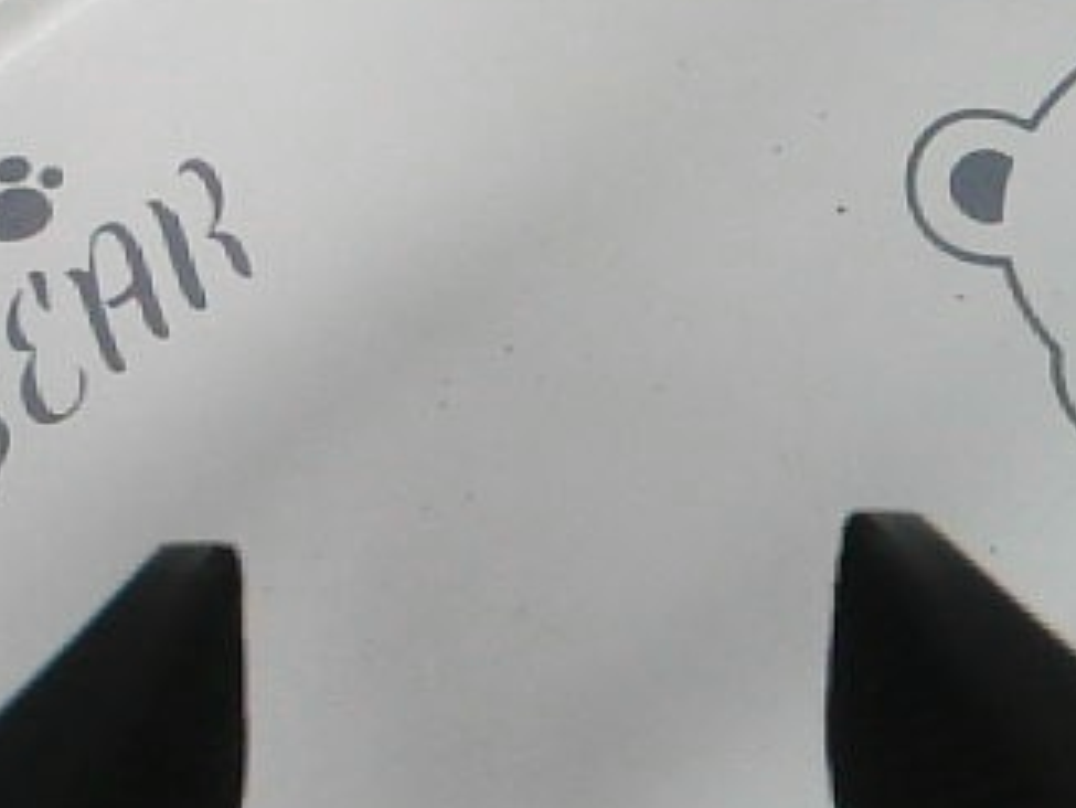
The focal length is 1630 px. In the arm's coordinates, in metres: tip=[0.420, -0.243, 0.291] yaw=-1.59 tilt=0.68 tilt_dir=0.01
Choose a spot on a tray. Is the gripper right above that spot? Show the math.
Tray: at (759, 77)
Where the gripper would land: (526, 699)
Error right in the picture ≈ 0.050 m
Error up in the picture ≈ 0.132 m
Picture right, in the arm's axes = (cos(yaw), sin(yaw)) = (cos(-1.59), sin(-1.59)) = (-0.019, -1.000)
Picture up, in the arm's axes = (-sin(yaw), cos(yaw)) = (1.000, -0.019)
Move = error right × picture right + error up × picture up = 0.050 × (-0.019, -1.000) + 0.132 × (1.000, -0.019) = (0.131, -0.053) m
Goal = tip + move = (0.420, -0.243) + (0.131, -0.053) = (0.551, -0.296) m
Length of the move = √(0.131² + (-0.053)²) = 0.141 m
Lined up (within 0.02 m)? 0.141 ≥ 0.02, so no
